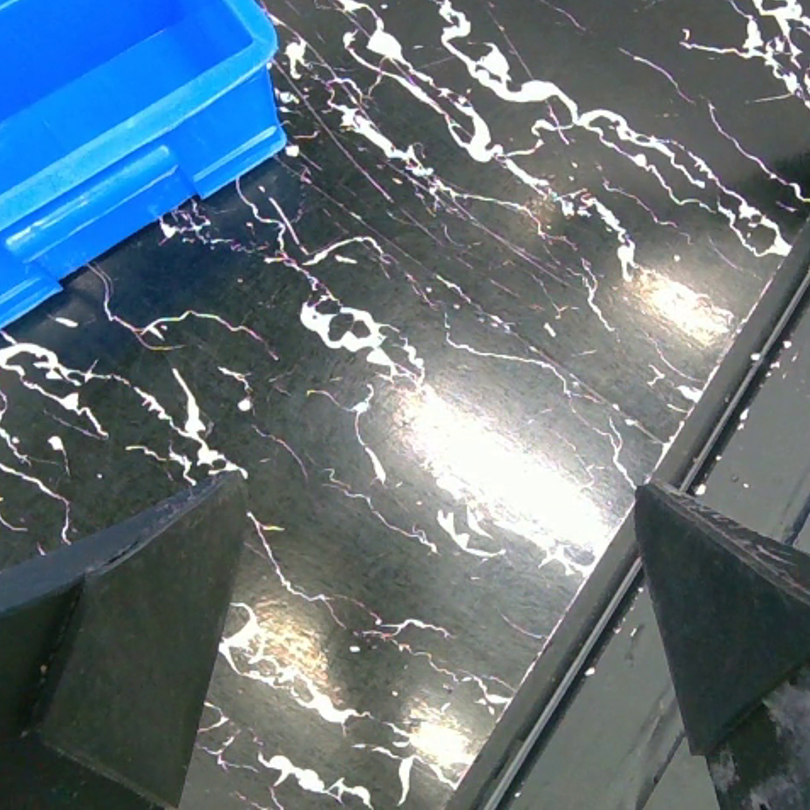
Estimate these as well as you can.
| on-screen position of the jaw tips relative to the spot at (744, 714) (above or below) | above |
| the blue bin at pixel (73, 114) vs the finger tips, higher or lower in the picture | higher |
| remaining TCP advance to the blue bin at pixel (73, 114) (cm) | 24.4 |
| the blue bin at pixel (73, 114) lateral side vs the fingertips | left |
